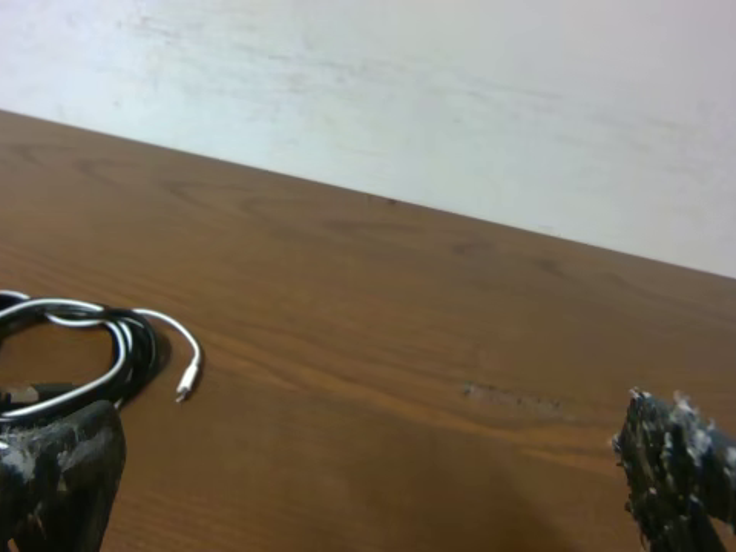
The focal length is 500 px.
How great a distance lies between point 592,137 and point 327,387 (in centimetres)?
40.0

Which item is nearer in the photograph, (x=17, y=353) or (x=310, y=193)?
(x=17, y=353)

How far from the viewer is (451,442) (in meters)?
0.314

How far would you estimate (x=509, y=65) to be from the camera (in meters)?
0.516

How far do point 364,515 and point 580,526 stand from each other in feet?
0.400

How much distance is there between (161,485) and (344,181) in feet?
1.412

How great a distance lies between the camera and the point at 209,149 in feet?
2.073

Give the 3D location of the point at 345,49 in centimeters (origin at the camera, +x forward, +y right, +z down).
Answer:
(54.0, -2.4, -24.7)

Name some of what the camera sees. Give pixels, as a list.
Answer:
- cables (37, 361)

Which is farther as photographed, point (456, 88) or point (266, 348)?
point (456, 88)

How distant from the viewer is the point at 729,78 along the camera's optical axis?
0.485 m

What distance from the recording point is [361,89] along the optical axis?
558 millimetres

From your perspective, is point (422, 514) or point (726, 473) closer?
point (726, 473)

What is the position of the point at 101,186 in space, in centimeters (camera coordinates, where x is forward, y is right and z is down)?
(53.1, -28.7, -9.7)

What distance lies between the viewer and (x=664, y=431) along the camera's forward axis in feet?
0.279

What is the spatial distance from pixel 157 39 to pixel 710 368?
2.182ft

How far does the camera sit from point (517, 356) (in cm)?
39.6

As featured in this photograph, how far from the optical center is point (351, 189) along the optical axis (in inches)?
24.42
